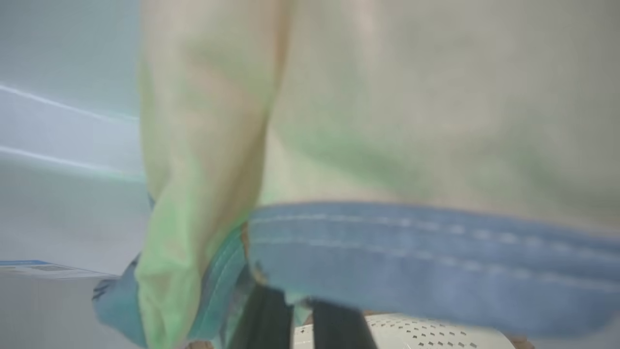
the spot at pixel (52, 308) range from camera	0.249 meters
